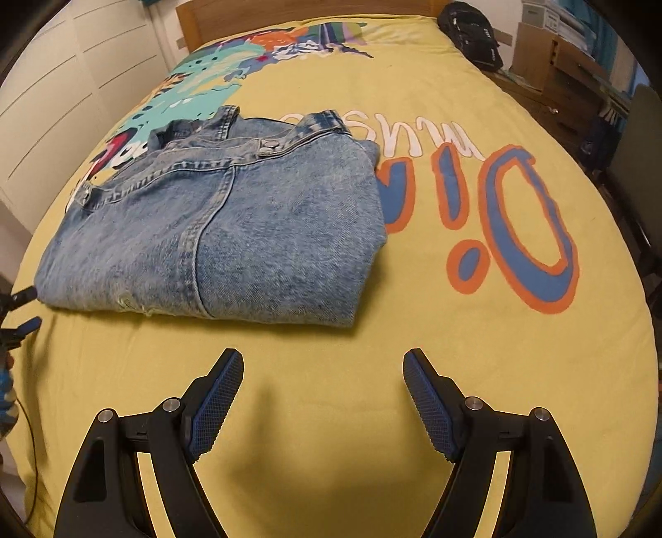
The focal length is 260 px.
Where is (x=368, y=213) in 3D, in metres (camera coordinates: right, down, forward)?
(0.026, -0.043, 0.157)

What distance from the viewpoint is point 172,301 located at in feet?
0.47

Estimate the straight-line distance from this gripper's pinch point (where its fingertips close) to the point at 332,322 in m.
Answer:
0.02

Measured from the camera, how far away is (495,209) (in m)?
0.20

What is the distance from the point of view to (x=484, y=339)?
5.67 inches

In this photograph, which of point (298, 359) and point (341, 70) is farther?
point (341, 70)

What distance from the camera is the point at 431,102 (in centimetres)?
32.4

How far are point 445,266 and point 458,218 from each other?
54 millimetres

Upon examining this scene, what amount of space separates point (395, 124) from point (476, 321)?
0.881 ft

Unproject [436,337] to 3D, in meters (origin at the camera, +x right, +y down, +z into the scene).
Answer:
(0.070, 0.035, 0.150)

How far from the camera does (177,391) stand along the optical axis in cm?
14.5

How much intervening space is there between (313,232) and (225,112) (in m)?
0.28

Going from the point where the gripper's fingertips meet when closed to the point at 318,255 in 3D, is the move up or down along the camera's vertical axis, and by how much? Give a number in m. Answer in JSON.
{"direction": "up", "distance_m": 0.051}

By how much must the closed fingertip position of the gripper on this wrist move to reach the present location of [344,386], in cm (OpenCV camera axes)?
(0.9, 2.5, 1.3)

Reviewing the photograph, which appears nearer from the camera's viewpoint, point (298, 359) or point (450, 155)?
point (298, 359)

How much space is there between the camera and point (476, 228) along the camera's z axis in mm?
186

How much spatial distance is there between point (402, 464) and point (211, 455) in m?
0.12

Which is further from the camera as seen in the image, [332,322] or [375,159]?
[375,159]

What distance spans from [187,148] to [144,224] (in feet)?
0.40

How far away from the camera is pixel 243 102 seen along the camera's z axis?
1.235 ft

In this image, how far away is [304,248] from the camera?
15.0cm

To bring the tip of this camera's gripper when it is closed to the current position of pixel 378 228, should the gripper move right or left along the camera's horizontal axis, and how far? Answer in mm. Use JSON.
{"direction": "right", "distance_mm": 30}

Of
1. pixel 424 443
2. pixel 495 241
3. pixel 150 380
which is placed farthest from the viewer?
pixel 495 241

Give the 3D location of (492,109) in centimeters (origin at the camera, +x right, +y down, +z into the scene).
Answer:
(31.8, -33.1, 32.7)

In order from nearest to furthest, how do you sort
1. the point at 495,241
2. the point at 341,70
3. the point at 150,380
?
the point at 150,380 < the point at 495,241 < the point at 341,70

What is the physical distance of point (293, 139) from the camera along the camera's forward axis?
0.24 metres

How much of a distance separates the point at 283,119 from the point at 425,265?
0.955 ft
